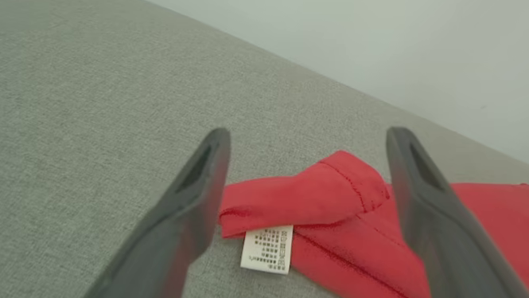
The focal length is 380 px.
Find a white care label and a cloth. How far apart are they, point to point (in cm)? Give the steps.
White care label: at (266, 242), depth ~ 21.2 cm
Cloth: at (332, 201), depth ~ 22.3 cm
Gap across the image ~ 4.3 cm
Depth gap = 22.3 - 21.2 = 1.1 cm
Distance = sqrt(gap across the image**2 + depth gap**2) = sqrt(4.3**2 + 1.1**2) = 4.4 cm
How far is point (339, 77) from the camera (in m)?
0.658
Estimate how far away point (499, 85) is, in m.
0.628
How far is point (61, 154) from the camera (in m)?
0.226
